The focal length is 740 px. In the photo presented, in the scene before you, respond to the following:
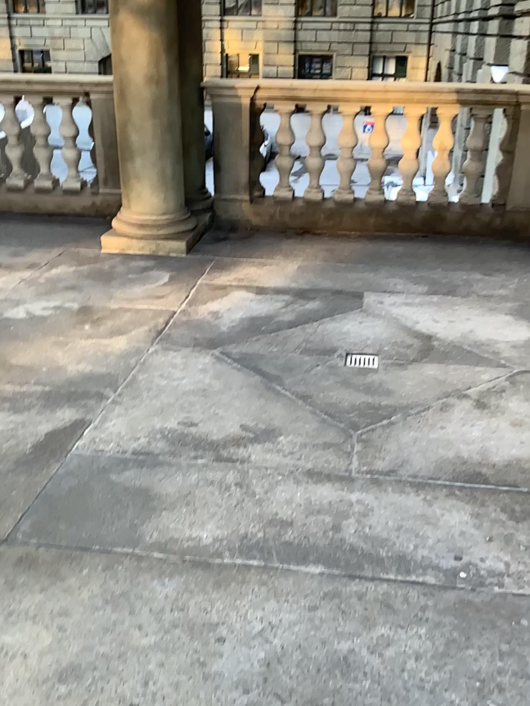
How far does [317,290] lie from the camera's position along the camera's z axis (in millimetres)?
4215

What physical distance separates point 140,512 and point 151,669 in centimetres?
62

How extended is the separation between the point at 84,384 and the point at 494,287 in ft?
8.17

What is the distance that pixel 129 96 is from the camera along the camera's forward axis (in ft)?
15.4

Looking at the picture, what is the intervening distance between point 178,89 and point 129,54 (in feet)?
1.18

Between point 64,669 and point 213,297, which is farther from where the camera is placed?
point 213,297

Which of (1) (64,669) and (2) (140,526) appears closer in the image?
(1) (64,669)

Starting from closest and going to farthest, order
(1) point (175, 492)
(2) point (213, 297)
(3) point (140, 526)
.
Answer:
1. (3) point (140, 526)
2. (1) point (175, 492)
3. (2) point (213, 297)

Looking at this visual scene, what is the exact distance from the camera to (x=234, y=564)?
6.66 ft

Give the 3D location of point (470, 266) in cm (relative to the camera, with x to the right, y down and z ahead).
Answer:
(131, -55, 471)

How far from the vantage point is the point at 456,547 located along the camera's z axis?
2.10m

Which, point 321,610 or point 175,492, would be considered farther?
point 175,492

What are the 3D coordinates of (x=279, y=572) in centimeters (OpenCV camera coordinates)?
(4, 60, 200)

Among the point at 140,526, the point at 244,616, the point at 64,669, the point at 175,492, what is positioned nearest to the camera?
the point at 64,669

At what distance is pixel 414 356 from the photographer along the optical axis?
3.37 meters

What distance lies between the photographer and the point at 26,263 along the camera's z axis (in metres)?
4.59

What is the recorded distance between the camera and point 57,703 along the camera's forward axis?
1.59m

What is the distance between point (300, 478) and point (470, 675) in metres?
0.90

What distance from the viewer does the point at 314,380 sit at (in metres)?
3.13

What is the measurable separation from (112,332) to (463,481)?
191 cm

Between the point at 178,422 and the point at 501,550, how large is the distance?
126 cm

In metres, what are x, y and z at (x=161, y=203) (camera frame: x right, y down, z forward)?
(-0.69, -0.99, 4.92)

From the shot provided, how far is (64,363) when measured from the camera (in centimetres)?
326
